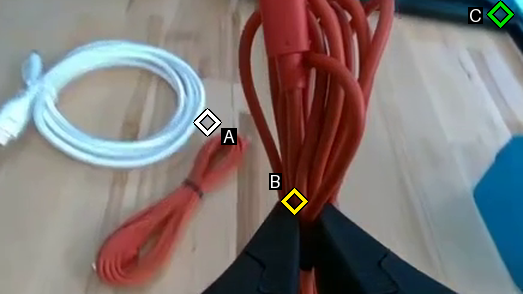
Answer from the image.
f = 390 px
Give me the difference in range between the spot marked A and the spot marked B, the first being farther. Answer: 26.4 centimetres
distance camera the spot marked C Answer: 56.8 centimetres
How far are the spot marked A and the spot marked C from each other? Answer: 48.9 centimetres
